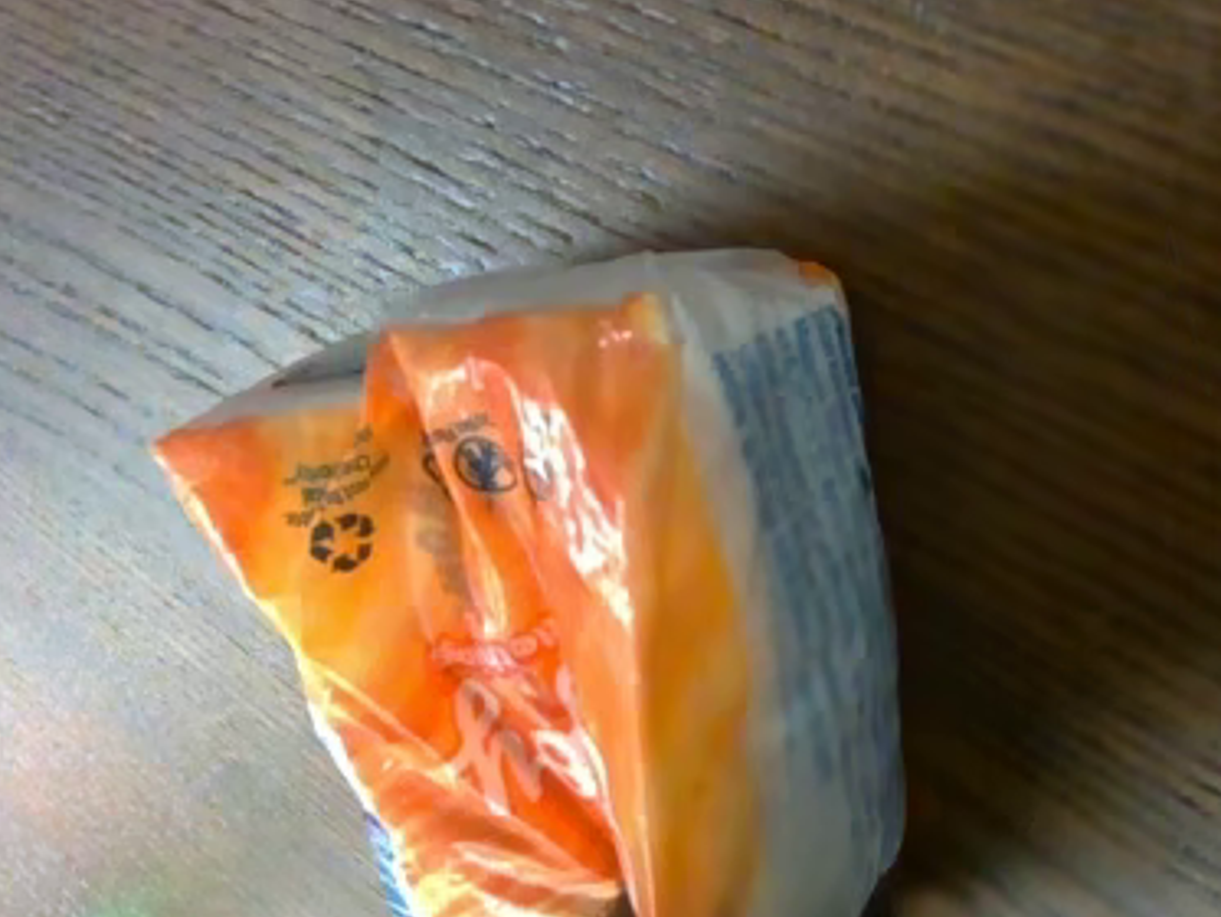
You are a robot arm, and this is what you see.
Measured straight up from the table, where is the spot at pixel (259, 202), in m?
0.000 meters
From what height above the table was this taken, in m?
0.069 meters
